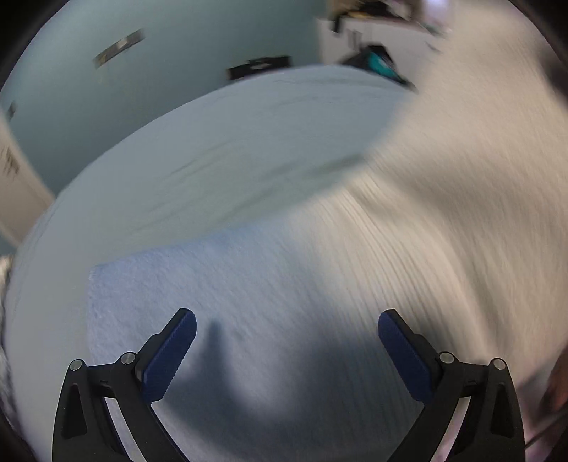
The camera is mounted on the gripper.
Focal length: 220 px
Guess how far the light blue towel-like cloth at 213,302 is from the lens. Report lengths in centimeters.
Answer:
14.1 centimeters.
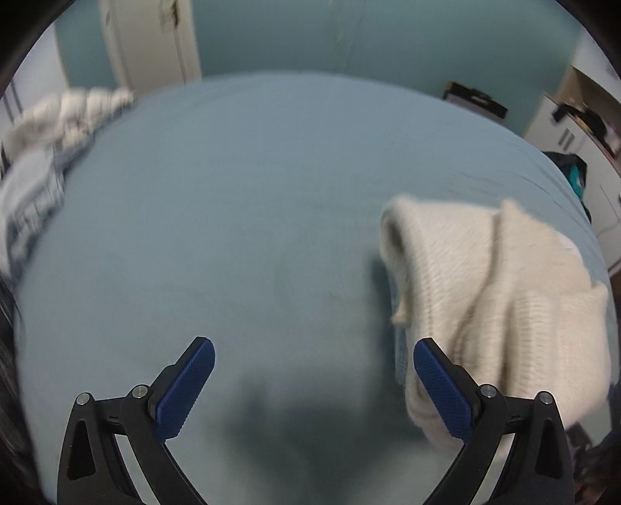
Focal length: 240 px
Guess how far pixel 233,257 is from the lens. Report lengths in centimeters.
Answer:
19.5 centimeters.
